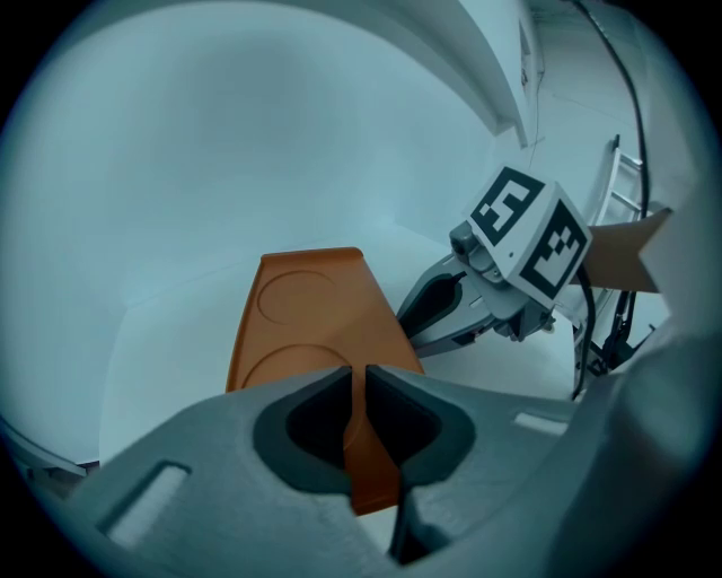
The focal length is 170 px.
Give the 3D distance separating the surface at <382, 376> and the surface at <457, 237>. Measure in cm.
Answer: 12.5 centimeters
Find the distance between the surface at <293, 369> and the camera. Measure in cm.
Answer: 11.2 centimeters
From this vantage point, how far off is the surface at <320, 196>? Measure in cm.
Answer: 37.8 centimeters
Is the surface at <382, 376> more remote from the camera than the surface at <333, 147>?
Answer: No
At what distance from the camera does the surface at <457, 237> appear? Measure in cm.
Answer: 13.3 centimeters
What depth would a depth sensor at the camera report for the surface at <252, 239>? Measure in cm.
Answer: 33.2 centimeters
